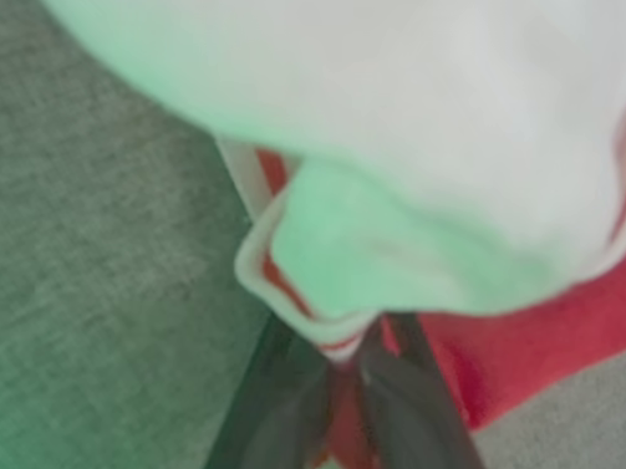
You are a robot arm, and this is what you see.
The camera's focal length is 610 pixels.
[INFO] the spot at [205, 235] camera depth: 0.08 m
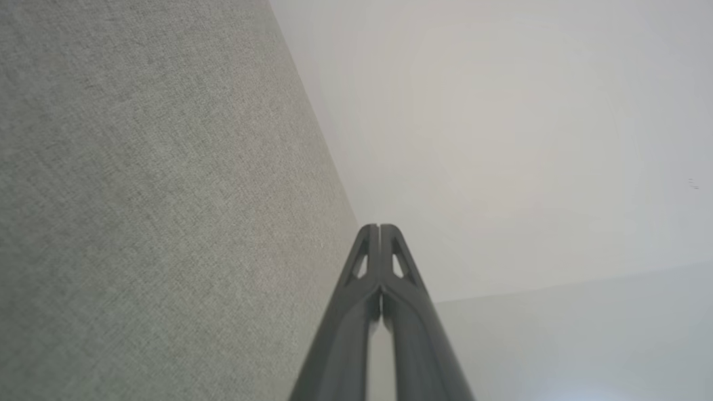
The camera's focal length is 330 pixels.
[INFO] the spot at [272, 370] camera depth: 0.23 m
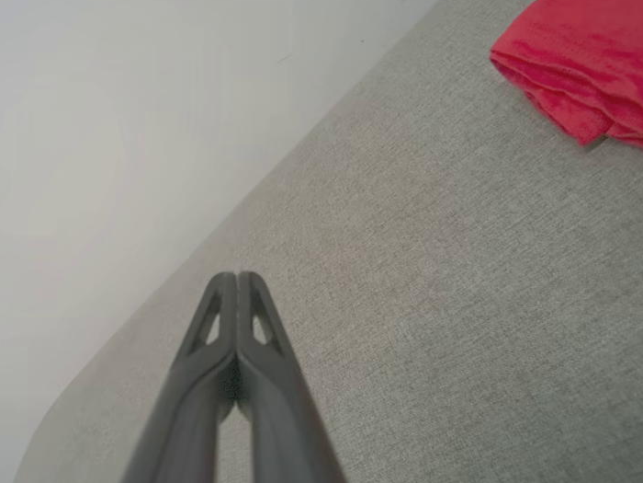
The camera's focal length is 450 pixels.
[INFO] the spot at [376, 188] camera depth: 0.30 m
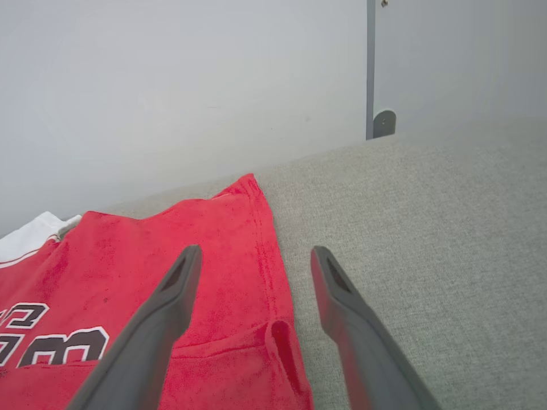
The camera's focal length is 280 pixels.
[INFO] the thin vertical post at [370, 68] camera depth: 0.48 m
